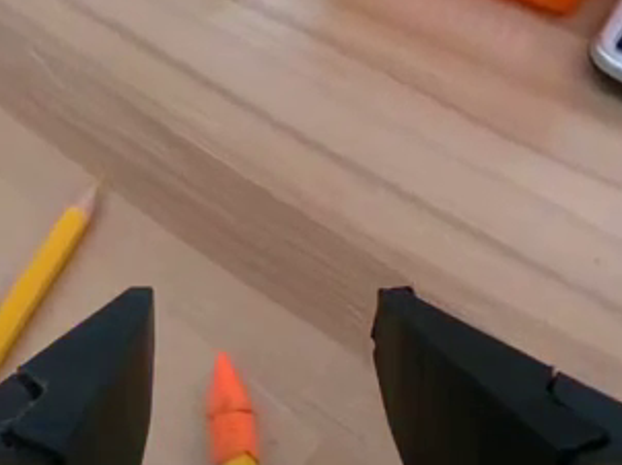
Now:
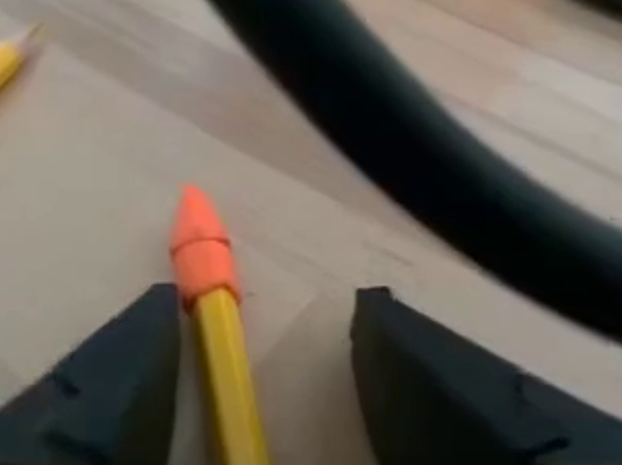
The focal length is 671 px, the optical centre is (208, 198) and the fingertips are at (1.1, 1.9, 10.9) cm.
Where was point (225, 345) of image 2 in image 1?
out of view
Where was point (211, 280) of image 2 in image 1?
[235, 448]
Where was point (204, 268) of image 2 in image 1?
[231, 437]
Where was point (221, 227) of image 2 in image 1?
[246, 395]
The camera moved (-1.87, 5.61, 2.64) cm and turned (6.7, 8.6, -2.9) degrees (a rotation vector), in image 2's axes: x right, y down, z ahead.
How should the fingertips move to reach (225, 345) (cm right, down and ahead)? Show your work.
Match in image 1: out of view, so can't triangulate
Estimated depth ≈ 10.4 cm
Right of the camera = (x − centre x) × depth ÷ focal length = (225 − 208) × 10.4 ÷ 671 = 0.3 cm
Down from the camera = (y − centre y) × depth ÷ focal length = (345 − 198) × 10.4 ÷ 671 = 2.3 cm
Offset = (right, down, depth) − fingertips = (0.3, 2.3, 10.4) − (1.1, 1.9, 10.9) = (-0.8, 0.4, -0.5) cm
Is that point where the fingertips would close? yes
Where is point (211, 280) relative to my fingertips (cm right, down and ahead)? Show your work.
Match in image 1: (235, 448)
Lens distortion: small
Corrected for the turn = (235, 448) rotated by (-6.7, -8.6, 2.9) degrees = (117, 543)
Parallax in y = 543 − 280 = 263 px
Pixels from centre = 543 − 198 = 345 px
Depth = (focal length × move down − pixels from centre × move ahead) ÷ parallax = (671 × 5.61 − 345 × 2.64) ÷ 263 = (3764.31 − 910.8) ÷ 263 = 2853.51 ÷ 263 = 10.8 cm
Right of the camera = (x − centre x) × depth ÷ focal length = (211 − 208) × 10.8 ÷ 671 = 0.0 cm
Down from the camera = (y − centre y) × depth ÷ focal length = (280 − 198) × 10.8 ÷ 671 = 1.3 cm
Offset = (right, down, depth) − fingertips = (0.0, 1.3, 10.8) − (1.1, 1.9, 10.9) = (-1.1, -0.6, -0.1) cm
Is that point where the fingertips would close? yes
